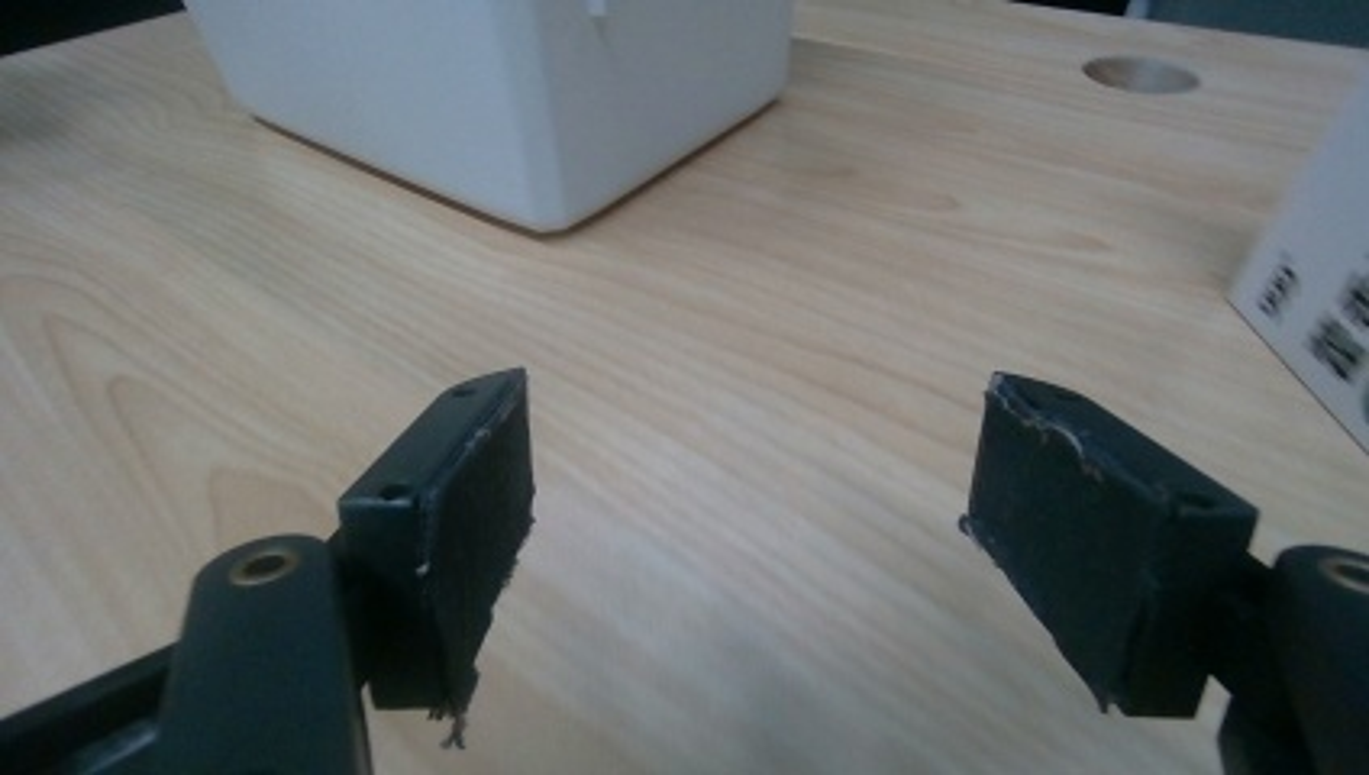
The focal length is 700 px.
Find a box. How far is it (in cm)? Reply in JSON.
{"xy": [498, 88], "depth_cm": 20.4}
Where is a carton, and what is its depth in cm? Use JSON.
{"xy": [1315, 305], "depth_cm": 17.4}
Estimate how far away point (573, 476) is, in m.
0.17
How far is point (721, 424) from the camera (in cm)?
17.7
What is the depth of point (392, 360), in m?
0.20
